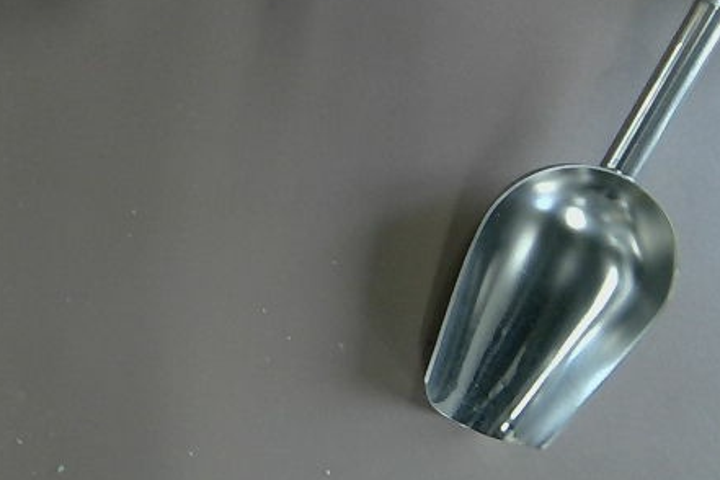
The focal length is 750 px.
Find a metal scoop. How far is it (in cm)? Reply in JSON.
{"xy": [568, 268], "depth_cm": 37.3}
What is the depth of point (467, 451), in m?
0.390
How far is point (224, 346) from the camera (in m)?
0.383
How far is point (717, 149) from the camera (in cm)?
40.6
